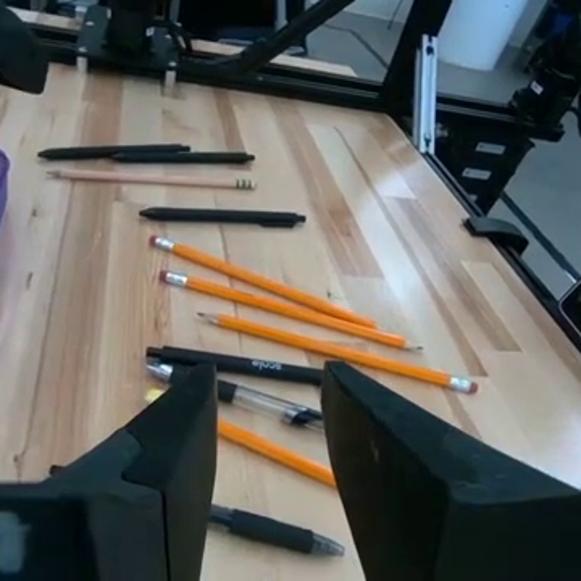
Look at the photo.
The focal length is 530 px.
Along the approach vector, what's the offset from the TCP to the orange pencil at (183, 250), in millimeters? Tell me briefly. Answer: Close to 281 millimetres.
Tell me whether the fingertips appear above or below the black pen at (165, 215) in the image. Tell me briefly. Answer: The fingertips appear below the black pen at (165, 215) in the image.
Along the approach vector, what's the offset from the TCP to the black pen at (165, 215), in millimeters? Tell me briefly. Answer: Close to 321 millimetres.
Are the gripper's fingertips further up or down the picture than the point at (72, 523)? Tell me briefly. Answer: In the picture, the gripper's fingertips appear further up.
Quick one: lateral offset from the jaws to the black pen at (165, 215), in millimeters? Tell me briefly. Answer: For the black pen at (165, 215): 62 millimetres to the left.
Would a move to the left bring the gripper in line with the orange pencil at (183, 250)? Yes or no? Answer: yes
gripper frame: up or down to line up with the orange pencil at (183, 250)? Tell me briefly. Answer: Go down.
